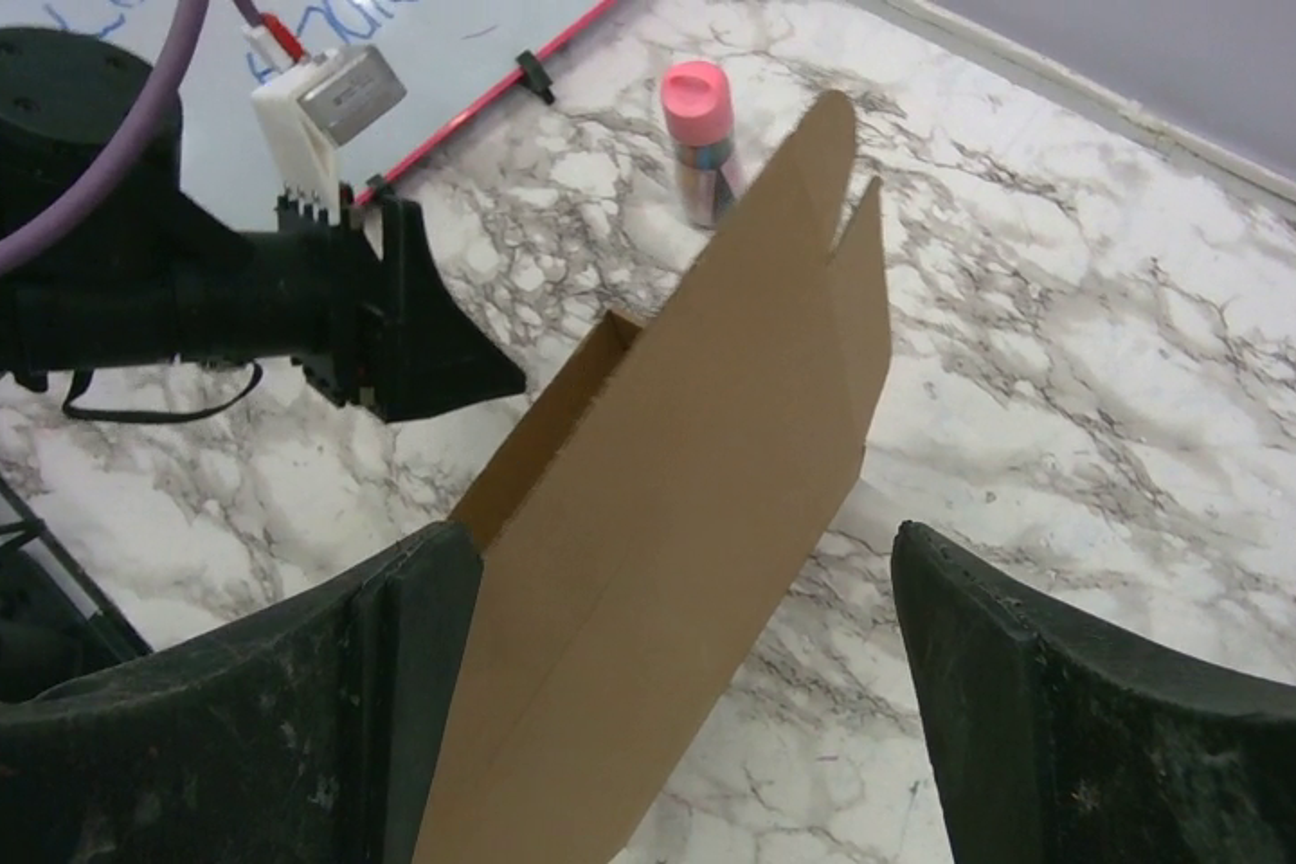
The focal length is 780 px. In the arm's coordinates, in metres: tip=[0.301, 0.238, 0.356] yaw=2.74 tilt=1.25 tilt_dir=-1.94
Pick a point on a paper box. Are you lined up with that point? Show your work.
Paper box: at (648, 508)
Going straight down, the gripper lands at: (763, 678)
Error right in the image: about -0.026 m
Error up in the image: about 0.038 m
Image right, in the arm's axes = (cos(yaw), sin(yaw)) = (cos(2.74), sin(2.74)) = (-0.920, 0.391)
Image up, in the arm's axes = (-sin(yaw), cos(yaw)) = (-0.391, -0.920)
Move = error right * image right + error up * image up = -0.026 * (-0.920, 0.391) + 0.038 * (-0.391, -0.920) = (0.009, -0.045) m
Target = tip + move = (0.301, 0.238) + (0.009, -0.045) = (0.310, 0.193) m
Length of the move = sqrt(0.009^2 + (-0.045)^2) = 0.046 m
Lined up (within 0.02 m)? 0.046 >= 0.02, so no
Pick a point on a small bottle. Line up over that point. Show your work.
Small bottle: at (695, 85)
Going straight down, the gripper lands at: (763, 678)
Error right in the image: about -0.022 m
Error up in the image: about 0.324 m
Image right, in the arm's axes = (cos(yaw), sin(yaw)) = (cos(2.74), sin(2.74)) = (-0.920, 0.391)
Image up, in the arm's axes = (-sin(yaw), cos(yaw)) = (-0.391, -0.920)
Move = error right * image right + error up * image up = -0.022 * (-0.920, 0.391) + 0.324 * (-0.391, -0.920) = (-0.106, -0.307) m
Target = tip + move = (0.301, 0.238) + (-0.106, -0.307) = (0.195, -0.069) m
Length of the move = sqrt((-0.106)^2 + (-0.307)^2) = 0.325 m
Lined up to begin with (within 0.02 m)? 0.325 >= 0.02, so no
